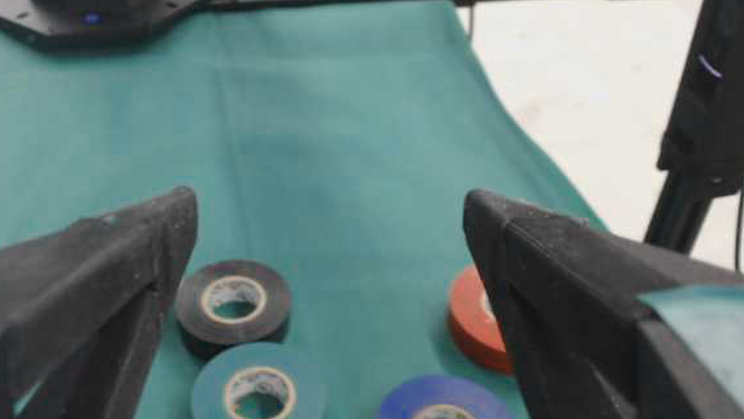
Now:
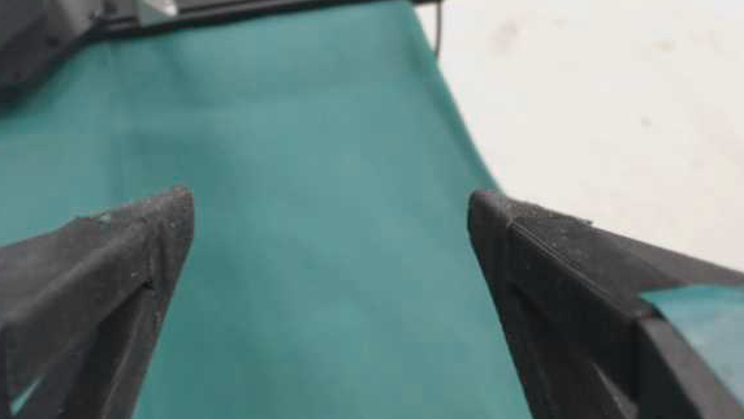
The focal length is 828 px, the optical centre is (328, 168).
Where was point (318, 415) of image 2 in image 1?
[372, 238]
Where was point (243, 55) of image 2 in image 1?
[317, 28]
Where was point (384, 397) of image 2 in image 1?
[422, 231]
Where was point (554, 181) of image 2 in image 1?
hidden
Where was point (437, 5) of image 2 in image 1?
[471, 8]
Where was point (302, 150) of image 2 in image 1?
[362, 87]
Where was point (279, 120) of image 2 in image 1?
[344, 68]
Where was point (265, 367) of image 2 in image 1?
[333, 210]
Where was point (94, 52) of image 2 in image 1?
[201, 18]
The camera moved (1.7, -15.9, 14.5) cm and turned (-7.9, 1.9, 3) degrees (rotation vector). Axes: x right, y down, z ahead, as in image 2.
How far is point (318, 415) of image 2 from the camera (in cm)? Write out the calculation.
Match in image 1: (372, 238)
Lens distortion: small
Corrected for the turn = (372, 238) rotated by (7.9, -1.9, -3) degrees = (345, 122)
Shift in y = 122 - 415 = -293 px
Pixels from centre = 122 - 168 = -46 px
Depth = (focal length * move down - pixels from centre * move ahead) / shift = (828 * (-15.9) - (-46) * 14.5) / (-293) = (-13165.2 - (-667)) / (-293) = -12498.2 / (-293) = 42.7 cm
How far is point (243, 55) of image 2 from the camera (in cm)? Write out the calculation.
Match in image 1: (317, 28)
Lens distortion: small
Corrected for the turn = (317, 28) rotated by (7.9, -1.9, -3) degrees = (278, -92)
Shift in y = -92 - 55 = -147 px
Pixels from centre = -92 - 168 = -260 px
Depth = (focal length * move down - pixels from centre * move ahead) / shift = (828 * (-15.9) - (-260) * 14.5) / (-147) = (-13165.2 - (-3770)) / (-147) = -9395.2 / (-147) = 63.9 cm
